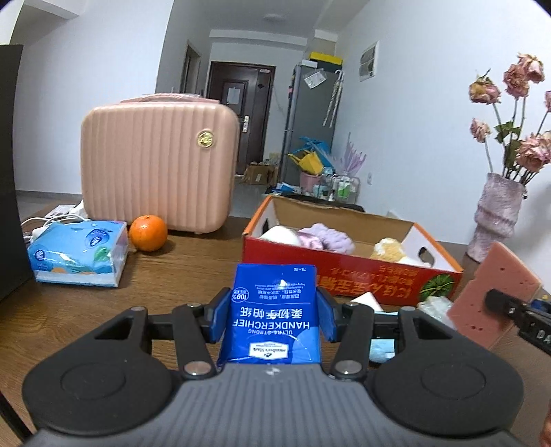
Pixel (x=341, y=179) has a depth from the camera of 190.7 cm.
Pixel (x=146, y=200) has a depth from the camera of 41.5 cm.
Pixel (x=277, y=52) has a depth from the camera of 377.6 cm.
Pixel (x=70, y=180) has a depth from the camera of 233.8 cm.
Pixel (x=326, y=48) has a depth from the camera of 292.3 cm.
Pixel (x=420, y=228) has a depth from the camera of 47.2 cm.
